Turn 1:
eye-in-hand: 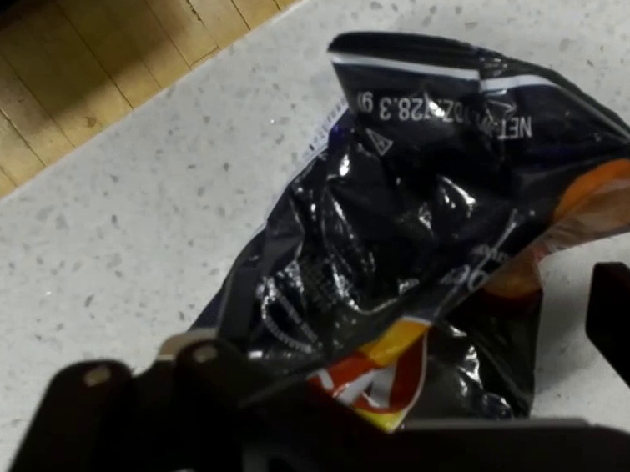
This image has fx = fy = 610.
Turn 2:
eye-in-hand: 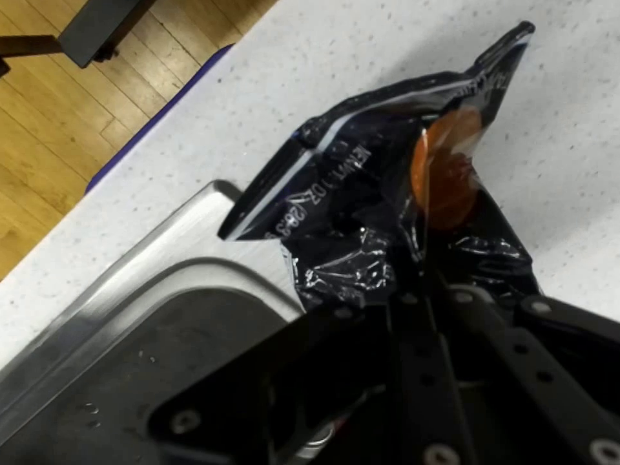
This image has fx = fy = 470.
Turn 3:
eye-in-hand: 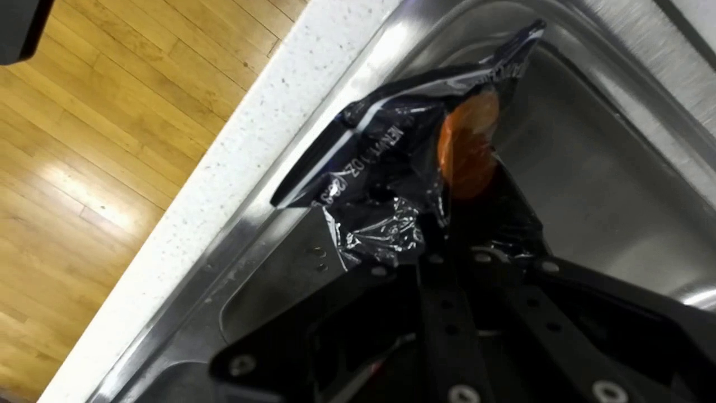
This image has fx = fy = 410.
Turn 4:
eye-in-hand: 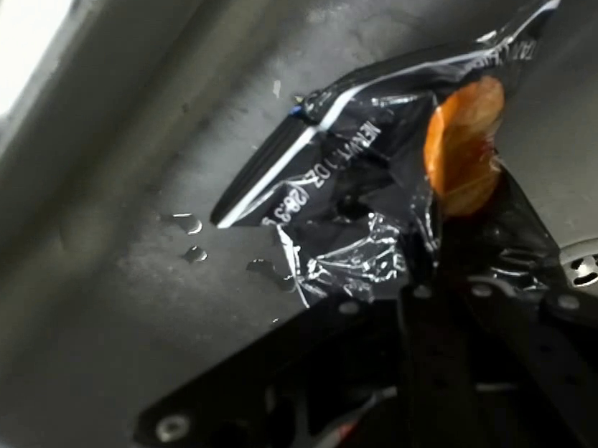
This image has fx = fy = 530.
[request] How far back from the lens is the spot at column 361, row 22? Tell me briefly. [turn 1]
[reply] It's 178 millimeters away.
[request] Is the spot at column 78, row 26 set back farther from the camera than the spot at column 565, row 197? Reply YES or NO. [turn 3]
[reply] YES
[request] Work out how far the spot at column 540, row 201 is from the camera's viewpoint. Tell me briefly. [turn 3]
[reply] About 276 millimeters from the camera.
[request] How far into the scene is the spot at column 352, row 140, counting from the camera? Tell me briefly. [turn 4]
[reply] About 143 millimeters from the camera.
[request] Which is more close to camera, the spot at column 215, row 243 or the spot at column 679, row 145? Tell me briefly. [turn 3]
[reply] The spot at column 679, row 145.
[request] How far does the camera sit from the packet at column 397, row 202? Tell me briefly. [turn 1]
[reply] About 162 millimeters.
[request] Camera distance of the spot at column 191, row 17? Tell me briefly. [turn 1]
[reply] Its depth is about 997 millimeters.
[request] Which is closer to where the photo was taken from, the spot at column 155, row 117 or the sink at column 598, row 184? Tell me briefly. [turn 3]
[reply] The sink at column 598, row 184 is nearer.
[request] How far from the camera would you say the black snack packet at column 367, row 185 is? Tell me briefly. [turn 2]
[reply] 144 millimeters.
